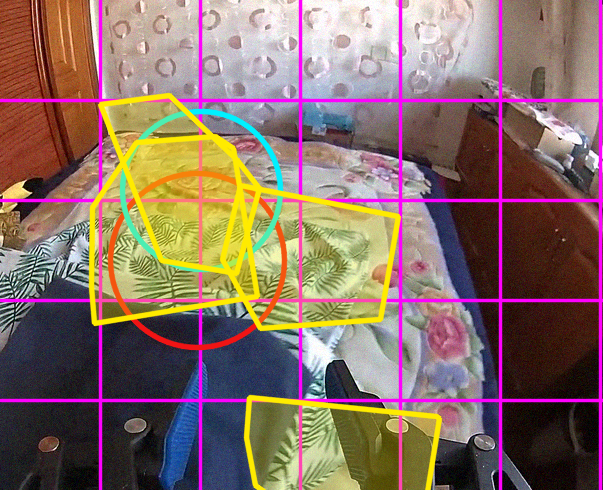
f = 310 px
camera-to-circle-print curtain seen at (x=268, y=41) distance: 148.0 cm
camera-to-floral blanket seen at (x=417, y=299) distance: 59.1 cm
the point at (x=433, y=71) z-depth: 142.9 cm
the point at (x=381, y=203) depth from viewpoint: 96.2 cm
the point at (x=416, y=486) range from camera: 4.8 cm
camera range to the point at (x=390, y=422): 7.1 cm
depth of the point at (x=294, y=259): 67.5 cm
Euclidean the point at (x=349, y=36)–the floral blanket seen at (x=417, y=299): 151.7 cm
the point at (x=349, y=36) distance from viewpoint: 141.3 cm
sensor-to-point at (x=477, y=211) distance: 144.3 cm
